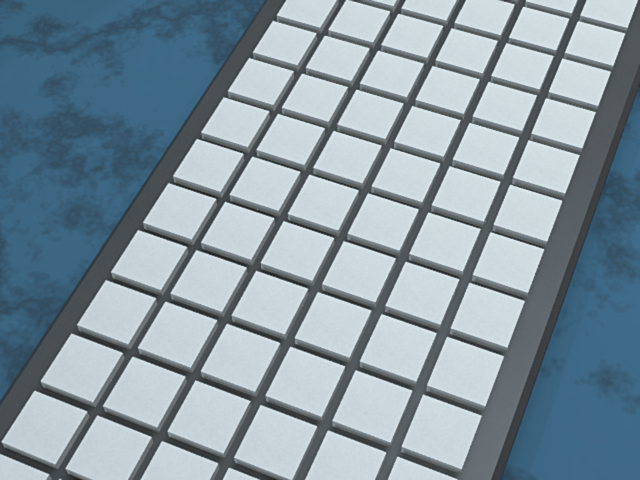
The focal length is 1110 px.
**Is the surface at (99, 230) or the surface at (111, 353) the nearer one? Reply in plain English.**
Pretty sure it's the surface at (111, 353).

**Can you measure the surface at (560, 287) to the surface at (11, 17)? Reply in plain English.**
Best guess: 0.222 m.

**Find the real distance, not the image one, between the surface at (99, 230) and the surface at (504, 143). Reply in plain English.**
Just about 0.128 m.

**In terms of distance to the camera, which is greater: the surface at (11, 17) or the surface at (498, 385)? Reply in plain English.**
The surface at (11, 17) is farther.

